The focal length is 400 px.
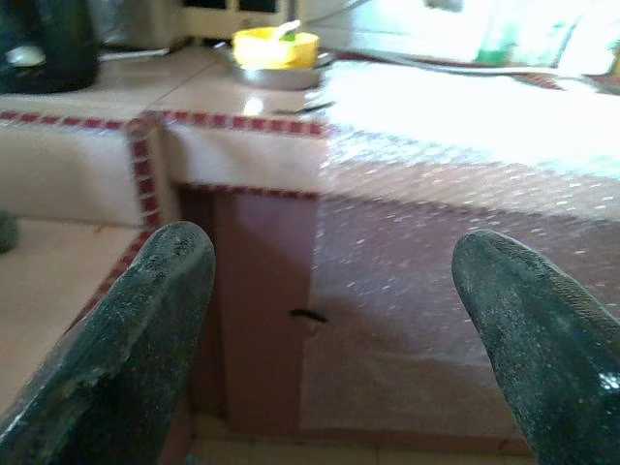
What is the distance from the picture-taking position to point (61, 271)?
360mm

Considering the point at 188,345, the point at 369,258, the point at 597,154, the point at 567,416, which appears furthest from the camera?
the point at 369,258

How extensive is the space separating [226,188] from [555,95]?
0.421 m

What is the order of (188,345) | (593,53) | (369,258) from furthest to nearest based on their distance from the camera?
(593,53) > (369,258) > (188,345)

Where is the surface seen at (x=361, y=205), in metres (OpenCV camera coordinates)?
(0.056, -0.032, 0.439)

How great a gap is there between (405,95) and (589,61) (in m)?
0.625

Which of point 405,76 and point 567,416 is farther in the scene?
point 405,76

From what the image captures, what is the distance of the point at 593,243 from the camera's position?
1.460ft

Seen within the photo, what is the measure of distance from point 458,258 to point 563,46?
0.974 metres

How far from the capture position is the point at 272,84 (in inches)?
19.84

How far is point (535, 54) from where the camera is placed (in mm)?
812

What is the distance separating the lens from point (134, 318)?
6.2cm

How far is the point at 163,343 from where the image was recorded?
69 mm

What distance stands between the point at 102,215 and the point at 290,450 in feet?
2.137

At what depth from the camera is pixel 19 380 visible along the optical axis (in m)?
0.270

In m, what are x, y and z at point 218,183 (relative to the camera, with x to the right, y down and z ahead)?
(-0.106, -0.057, 0.444)

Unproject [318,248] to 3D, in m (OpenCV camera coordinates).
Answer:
(0.008, 0.018, 0.479)

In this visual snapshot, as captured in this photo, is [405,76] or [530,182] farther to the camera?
[405,76]

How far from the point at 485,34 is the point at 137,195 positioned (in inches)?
30.66

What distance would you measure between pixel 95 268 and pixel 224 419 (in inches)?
22.72

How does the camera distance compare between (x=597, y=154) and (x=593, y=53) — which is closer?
(x=597, y=154)

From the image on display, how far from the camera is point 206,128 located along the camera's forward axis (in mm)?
408

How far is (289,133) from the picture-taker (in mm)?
404
